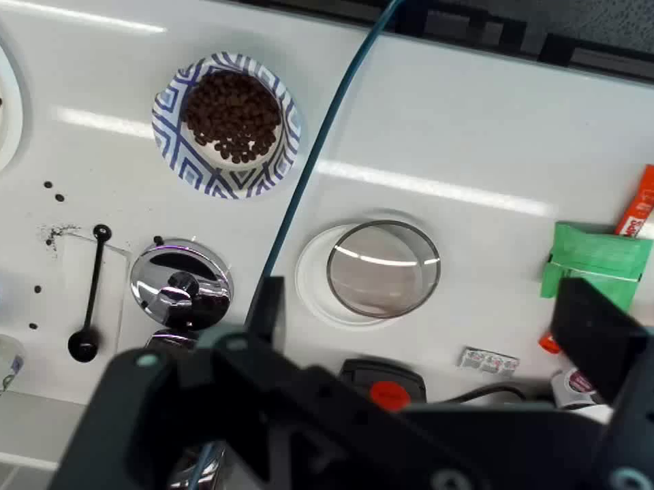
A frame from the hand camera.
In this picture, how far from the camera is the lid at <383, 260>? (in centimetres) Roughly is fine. Approx. 59 centimetres.
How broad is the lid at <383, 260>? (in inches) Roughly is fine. Approx. 5 inches.
